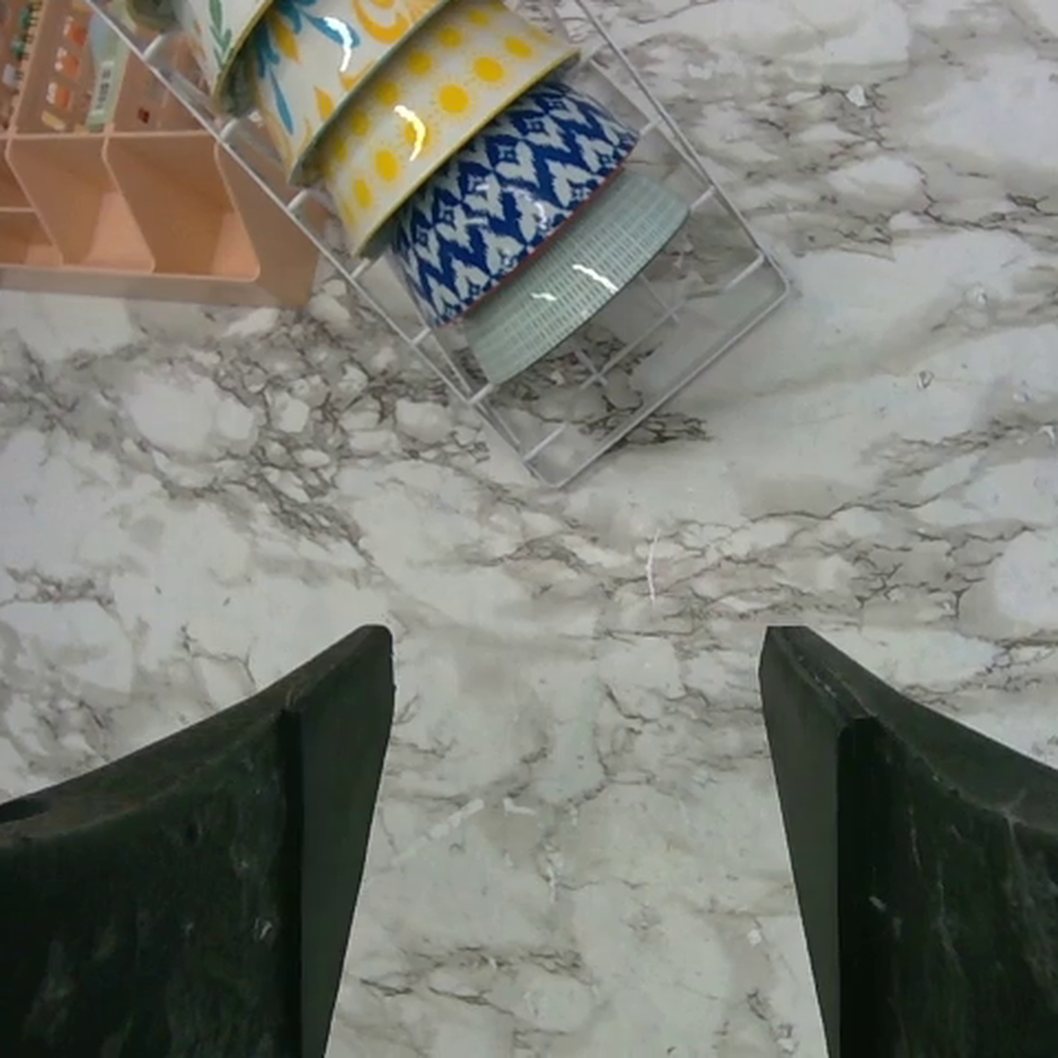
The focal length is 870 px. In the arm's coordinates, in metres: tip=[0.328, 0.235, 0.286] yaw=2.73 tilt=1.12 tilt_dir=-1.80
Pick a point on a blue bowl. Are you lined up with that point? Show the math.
Blue bowl: pixel (541, 159)
Going straight down, the gripper lands at: (798, 682)
Gap right in the image ≈ -0.057 m
Gap up in the image ≈ 0.178 m
Image right, in the arm's axes = (cos(yaw), sin(yaw)) = (cos(2.73), sin(2.73)) = (-0.916, 0.400)
Image up, in the arm's axes = (-sin(yaw), cos(yaw)) = (-0.400, -0.916)
Move = gap right × image right + gap up × image up = -0.057 × (-0.916, 0.400) + 0.178 × (-0.400, -0.916) = (-0.019, -0.186) m
Target = tip + move = (0.328, 0.235) + (-0.019, -0.186) = (0.309, 0.049) m
Length of the move = √((-0.019)² + (-0.186)²) = 0.187 m
Lined up (within 0.02 m)? 0.187 ≥ 0.02, so no
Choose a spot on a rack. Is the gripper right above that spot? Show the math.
Rack: pixel (717, 281)
Going straight down, the gripper lands at: (798, 682)
Gap right in the image ≈ -0.029 m
Gap up in the image ≈ 0.200 m
Image right, in the arm's axes = (cos(yaw), sin(yaw)) = (cos(2.73), sin(2.73)) = (-0.916, 0.400)
Image up, in the arm's axes = (-sin(yaw), cos(yaw)) = (-0.400, -0.916)
Move = gap right × image right + gap up × image up = -0.029 × (-0.916, 0.400) + 0.200 × (-0.400, -0.916) = (-0.053, -0.195) m
Target = tip + move = (0.328, 0.235) + (-0.053, -0.195) = (0.275, 0.040) m
Length of the move = √((-0.053)² + (-0.195)²) = 0.202 m
Lined up (within 0.02 m)? 0.202 ≥ 0.02, so no
